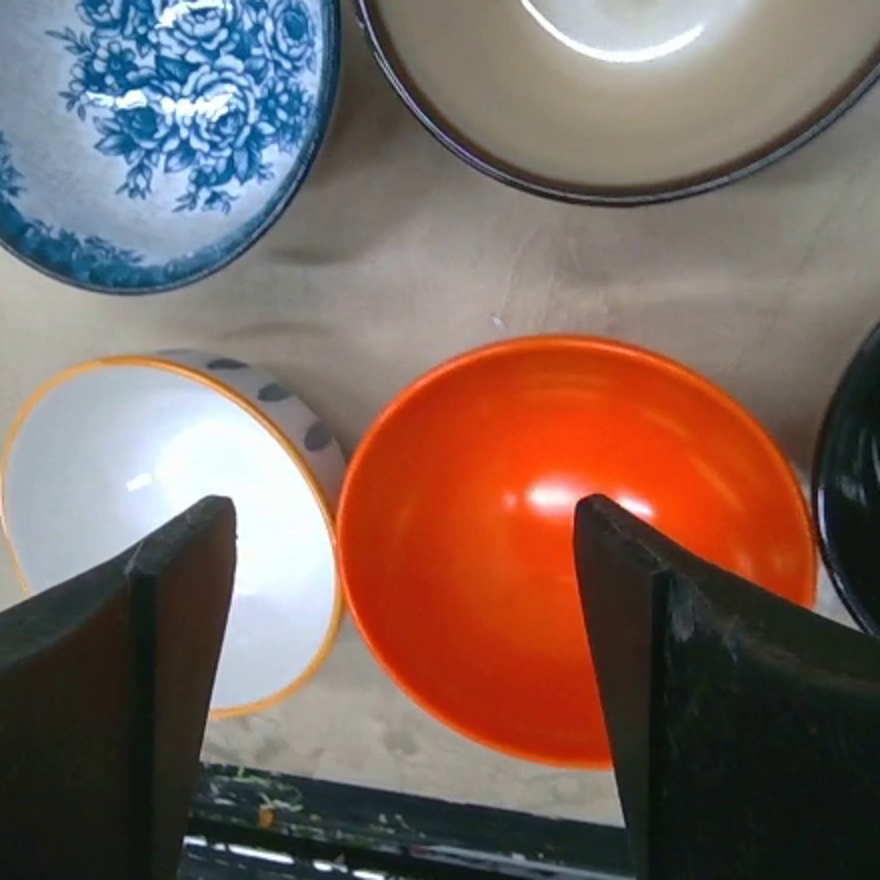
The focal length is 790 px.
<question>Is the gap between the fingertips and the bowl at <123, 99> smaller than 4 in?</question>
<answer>No</answer>
